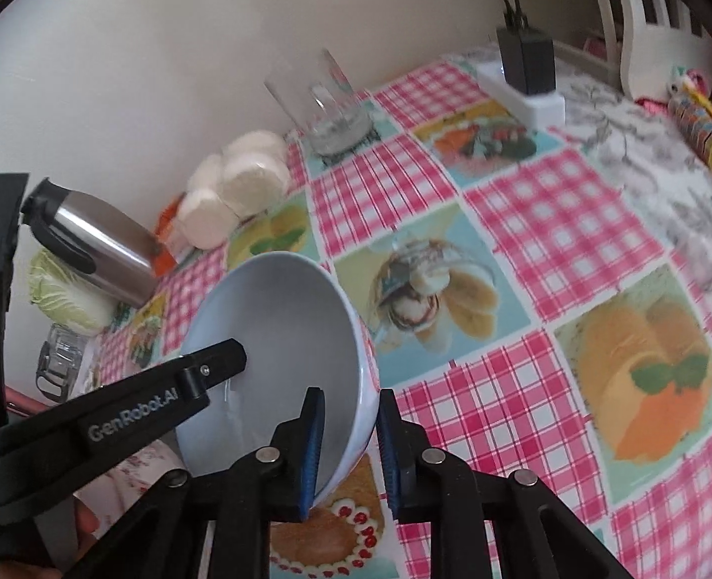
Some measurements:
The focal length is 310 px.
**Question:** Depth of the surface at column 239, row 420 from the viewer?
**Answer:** ~13.0cm

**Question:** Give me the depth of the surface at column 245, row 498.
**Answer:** ~5.2cm

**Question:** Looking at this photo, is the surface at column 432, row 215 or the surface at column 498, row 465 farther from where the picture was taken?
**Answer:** the surface at column 432, row 215

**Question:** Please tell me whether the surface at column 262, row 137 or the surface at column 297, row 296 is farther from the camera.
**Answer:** the surface at column 262, row 137

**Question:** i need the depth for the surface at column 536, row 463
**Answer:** ~12.4cm

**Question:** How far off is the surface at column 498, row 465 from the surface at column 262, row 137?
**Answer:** ~37.8cm

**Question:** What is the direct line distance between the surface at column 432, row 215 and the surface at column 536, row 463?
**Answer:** ~18.6cm

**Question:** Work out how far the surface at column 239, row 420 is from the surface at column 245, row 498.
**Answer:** ~8.7cm

